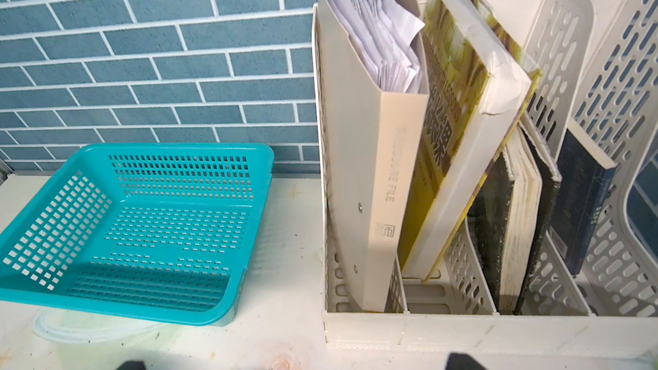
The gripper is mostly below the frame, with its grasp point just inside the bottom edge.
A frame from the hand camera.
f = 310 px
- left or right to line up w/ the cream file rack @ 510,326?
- right
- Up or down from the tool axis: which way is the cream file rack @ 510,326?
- down
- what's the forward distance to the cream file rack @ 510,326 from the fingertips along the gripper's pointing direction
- about 6.0 inches
